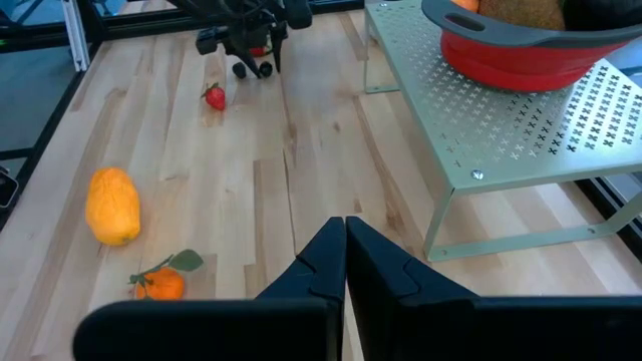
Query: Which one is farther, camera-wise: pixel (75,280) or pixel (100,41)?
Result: pixel (100,41)
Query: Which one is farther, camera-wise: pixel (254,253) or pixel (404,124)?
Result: pixel (404,124)
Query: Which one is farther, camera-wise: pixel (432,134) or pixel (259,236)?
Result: pixel (259,236)
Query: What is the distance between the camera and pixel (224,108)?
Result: approx. 53.2 centimetres
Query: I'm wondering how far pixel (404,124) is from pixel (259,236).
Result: approx. 26.8 centimetres
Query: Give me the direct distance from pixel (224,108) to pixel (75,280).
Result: approx. 30.8 centimetres
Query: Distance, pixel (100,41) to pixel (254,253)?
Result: approx. 63.2 centimetres
